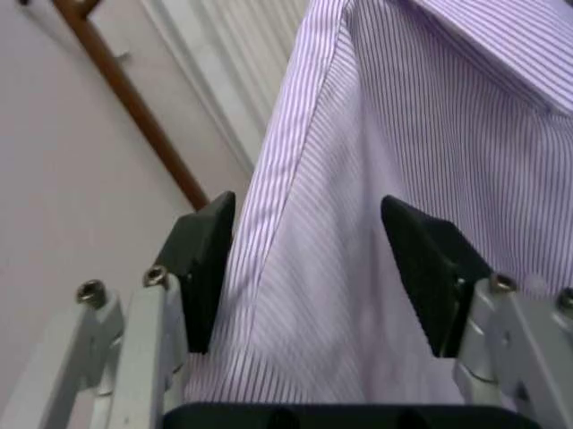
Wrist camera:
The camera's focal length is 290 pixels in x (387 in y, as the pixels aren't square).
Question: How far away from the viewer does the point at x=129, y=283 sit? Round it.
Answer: It's roughly 59 cm from the lens.

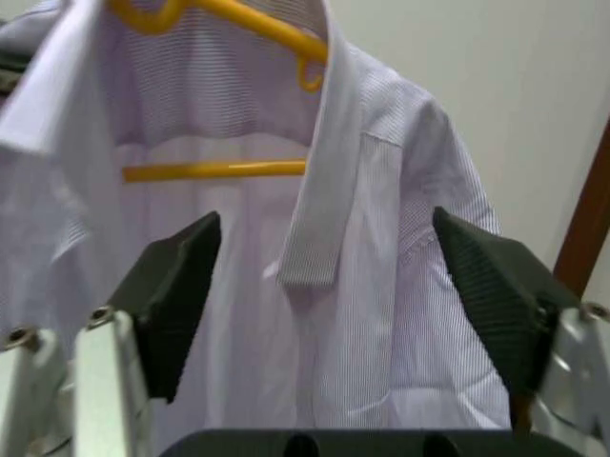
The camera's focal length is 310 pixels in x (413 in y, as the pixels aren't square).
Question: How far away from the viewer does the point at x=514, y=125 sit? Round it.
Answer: It's roughly 56 cm from the lens.

